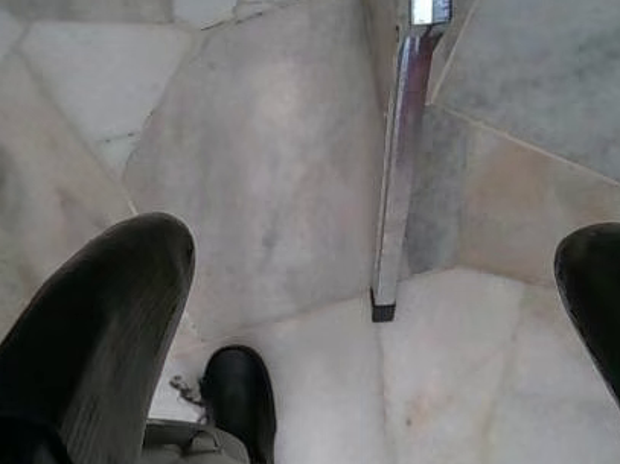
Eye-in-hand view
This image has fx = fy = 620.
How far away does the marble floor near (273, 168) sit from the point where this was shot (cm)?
around 64.5 cm

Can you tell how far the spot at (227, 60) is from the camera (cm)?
around 65.1 cm

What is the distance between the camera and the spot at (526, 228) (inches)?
around 25.2 in

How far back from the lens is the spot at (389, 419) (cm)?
around 62.9 cm

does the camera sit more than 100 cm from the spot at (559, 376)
no

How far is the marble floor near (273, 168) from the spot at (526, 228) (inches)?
around 10.5 in

